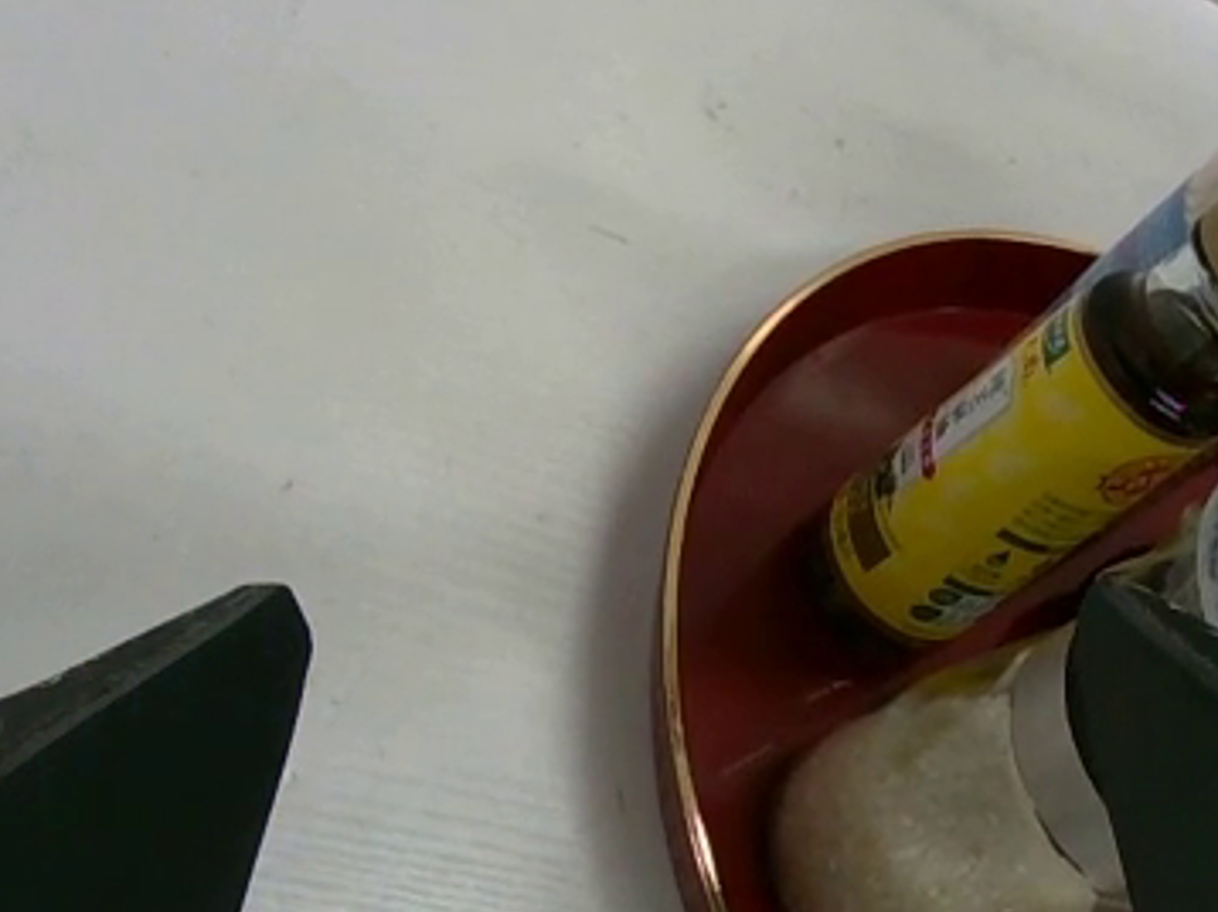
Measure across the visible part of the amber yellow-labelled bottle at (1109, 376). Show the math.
Actual size: about 3.7 cm
Opposite edges: (1058, 308), (1178, 468)
Size in pixels = sqrt((1178 - 1058)^2 + (468 - 308)^2) = 200 px
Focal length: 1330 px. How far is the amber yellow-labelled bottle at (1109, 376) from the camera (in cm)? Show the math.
Distance from the camera = focal length * actual size / size in pixels = 1330 * 3.7 / 200 = 24.6 cm
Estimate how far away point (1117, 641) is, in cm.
13.6
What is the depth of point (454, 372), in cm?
30.1
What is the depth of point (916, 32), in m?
0.460
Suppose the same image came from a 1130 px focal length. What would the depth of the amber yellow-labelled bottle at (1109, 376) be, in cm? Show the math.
Distance from the camera = focal length * actual size / size in pixels = 1130 * 3.7 / 200 = 20.9 cm
